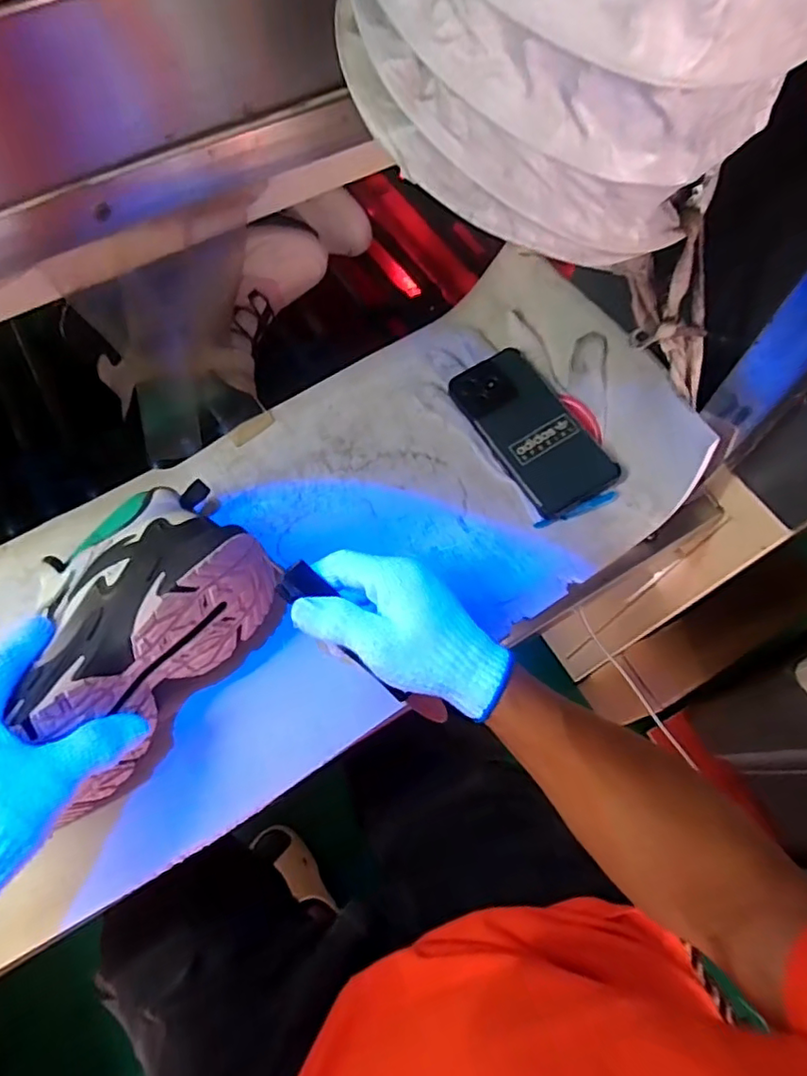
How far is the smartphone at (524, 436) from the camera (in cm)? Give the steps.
Edge pixels: (480, 362), (588, 502)
Physical span across the line of sight ~ 15.7 cm
Apparent span = sqrt((588 - 480)**2 + (502 - 362)**2) = 177 px
Focal length ~ 600 px
Distance from the camera = focal length * physical span / apparent span = 600 * 15.7 / 177 = 53.2 cm
